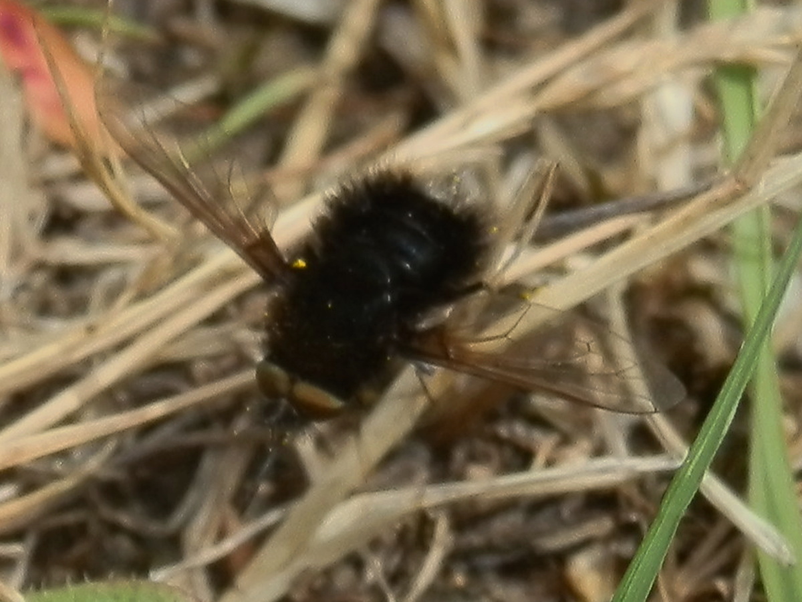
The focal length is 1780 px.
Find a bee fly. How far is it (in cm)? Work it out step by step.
Location: (361, 288)
Edges: (105, 120), (670, 405)
Size in the image = √((670 − 105)² + (405 − 120)²) = 633 px
Real size ≈ 1.8 cm
Depth = focal length × real size ÷ size in the image = 1780 × 1.8 ÷ 633 = 5.1 cm
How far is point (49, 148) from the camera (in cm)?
6.1
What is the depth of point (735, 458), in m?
0.055
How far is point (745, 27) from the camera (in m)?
0.055
